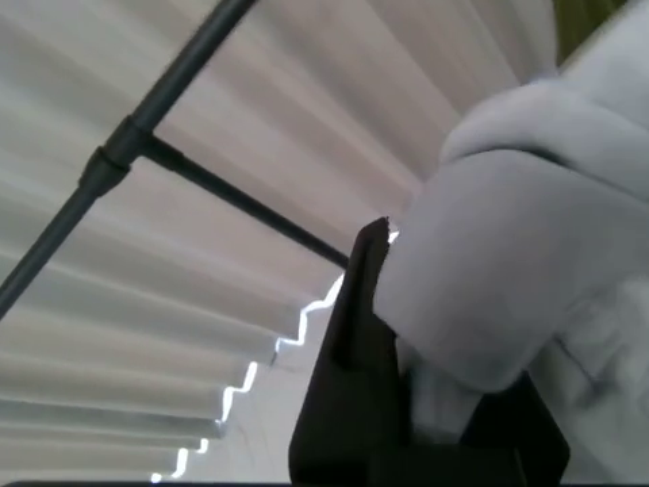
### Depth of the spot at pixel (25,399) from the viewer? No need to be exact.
about 1.4m

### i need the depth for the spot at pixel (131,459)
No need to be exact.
about 1.8m

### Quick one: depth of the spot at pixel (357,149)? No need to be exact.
about 1.3m

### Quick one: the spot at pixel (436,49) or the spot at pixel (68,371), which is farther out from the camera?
the spot at pixel (68,371)

